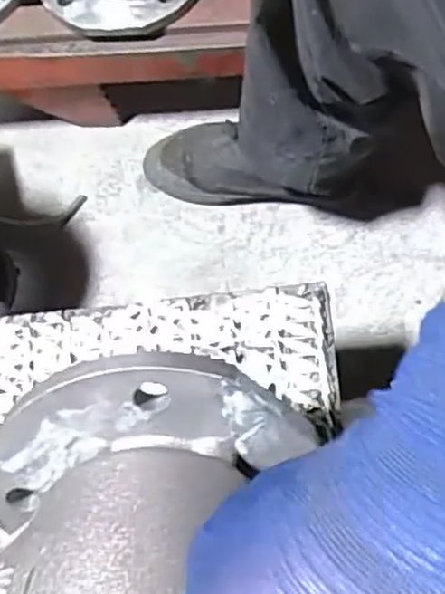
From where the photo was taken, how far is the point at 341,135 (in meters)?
0.515

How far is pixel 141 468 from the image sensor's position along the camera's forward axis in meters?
0.323

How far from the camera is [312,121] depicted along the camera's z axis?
0.497 meters

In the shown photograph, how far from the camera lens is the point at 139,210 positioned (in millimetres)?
761

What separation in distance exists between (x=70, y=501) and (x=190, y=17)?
0.523 meters

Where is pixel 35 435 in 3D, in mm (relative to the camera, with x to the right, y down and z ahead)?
(-92, 68, 360)

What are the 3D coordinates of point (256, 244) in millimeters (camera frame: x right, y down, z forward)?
(38, -58, 729)

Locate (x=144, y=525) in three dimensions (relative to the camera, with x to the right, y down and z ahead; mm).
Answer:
(-32, 95, 300)

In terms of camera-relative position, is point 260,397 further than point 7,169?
No

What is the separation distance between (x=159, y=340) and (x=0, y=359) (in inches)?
4.63

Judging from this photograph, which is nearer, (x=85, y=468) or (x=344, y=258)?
(x=85, y=468)

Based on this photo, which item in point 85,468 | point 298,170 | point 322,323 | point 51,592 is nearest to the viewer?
point 51,592

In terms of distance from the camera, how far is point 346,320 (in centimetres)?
68.6

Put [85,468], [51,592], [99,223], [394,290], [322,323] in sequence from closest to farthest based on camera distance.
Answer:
[51,592] < [85,468] < [322,323] < [394,290] < [99,223]

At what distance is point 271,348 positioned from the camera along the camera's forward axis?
0.479 meters

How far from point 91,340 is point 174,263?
0.240m

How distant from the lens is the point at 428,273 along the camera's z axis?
690 millimetres

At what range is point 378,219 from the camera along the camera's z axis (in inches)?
28.09

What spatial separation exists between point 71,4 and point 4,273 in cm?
28.0

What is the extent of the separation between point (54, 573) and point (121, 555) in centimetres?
2.8

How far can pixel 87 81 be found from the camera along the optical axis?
0.682m

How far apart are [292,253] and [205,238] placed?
0.317ft
